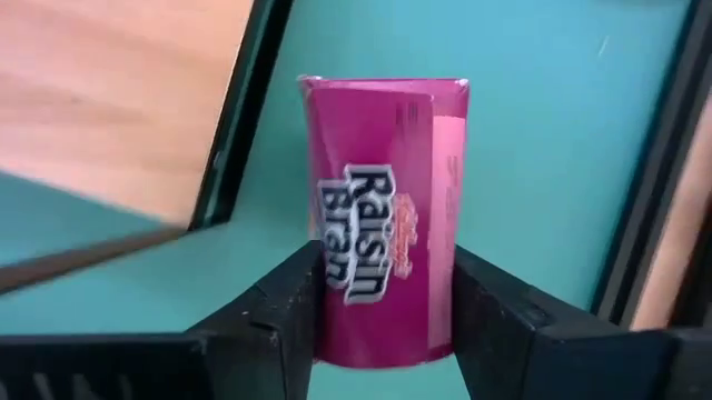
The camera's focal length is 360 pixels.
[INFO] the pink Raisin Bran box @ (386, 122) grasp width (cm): 3.4
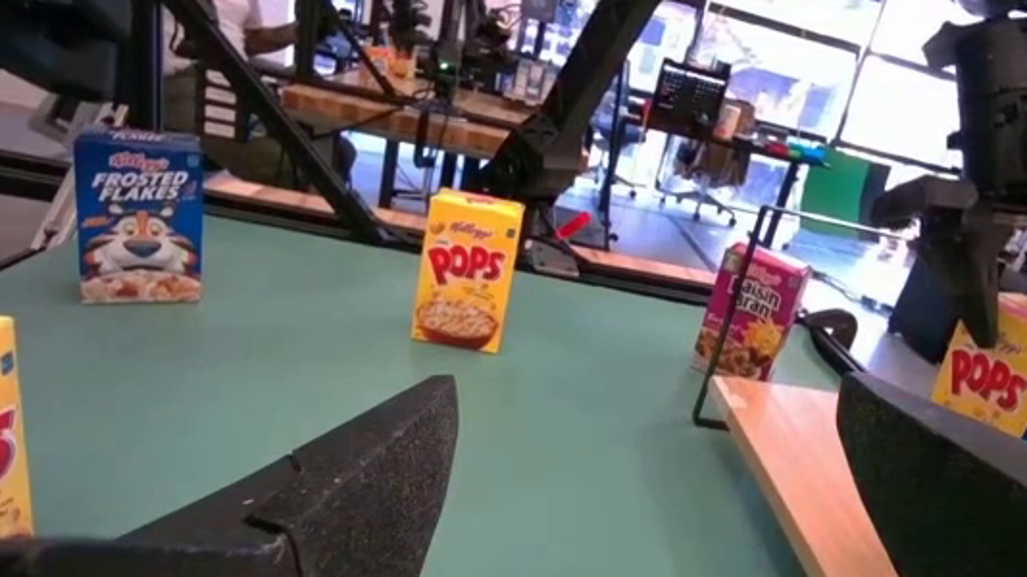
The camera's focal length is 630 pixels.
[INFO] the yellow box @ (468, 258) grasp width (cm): 7.8
